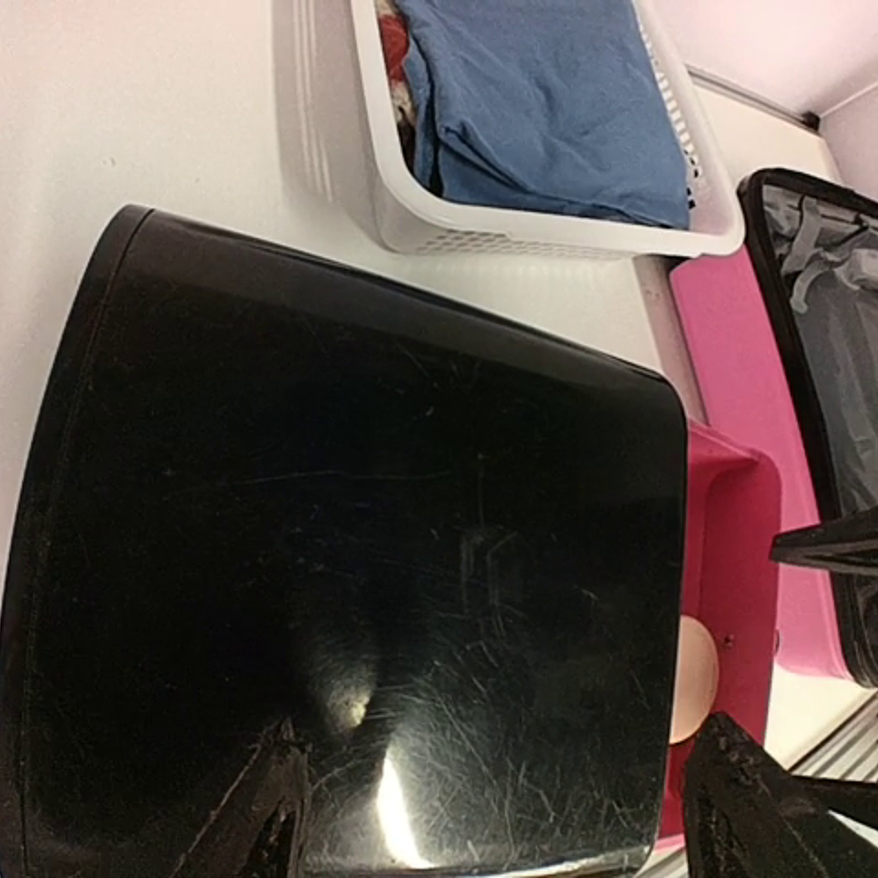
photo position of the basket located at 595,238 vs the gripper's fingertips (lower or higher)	Higher.
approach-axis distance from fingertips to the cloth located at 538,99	36.5 centimetres.
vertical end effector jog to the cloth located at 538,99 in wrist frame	Up: 12.3 centimetres.
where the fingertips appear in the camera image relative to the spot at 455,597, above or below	Below.
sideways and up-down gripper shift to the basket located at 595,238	Right: 5.0 centimetres; up: 4.2 centimetres.
